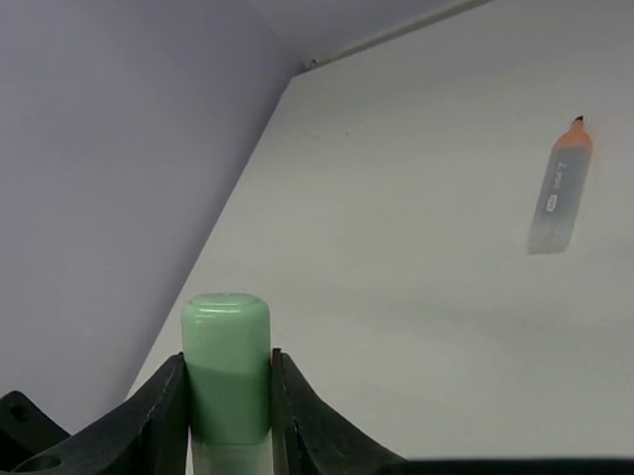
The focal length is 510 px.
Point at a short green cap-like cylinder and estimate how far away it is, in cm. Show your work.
Location: (226, 327)
Edges: (226, 294), (226, 444)
Span in the image = 444 - 294 = 150 px
Physical span ≈ 4.2 cm
Distance from the camera = focal length · physical span / span in the image = 510 · 4.2 / 150 = 14.3 cm
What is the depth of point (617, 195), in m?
0.307
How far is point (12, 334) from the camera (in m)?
0.585
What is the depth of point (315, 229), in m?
0.517
